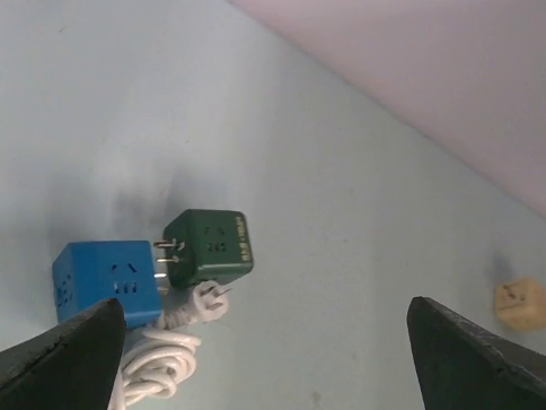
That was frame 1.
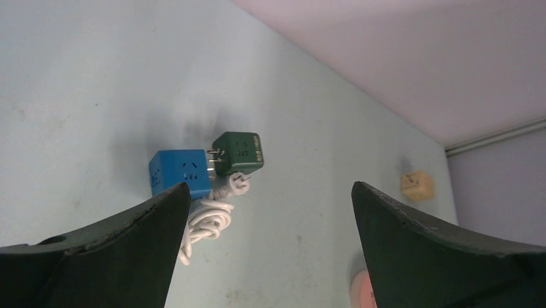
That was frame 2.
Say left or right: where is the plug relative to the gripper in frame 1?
left
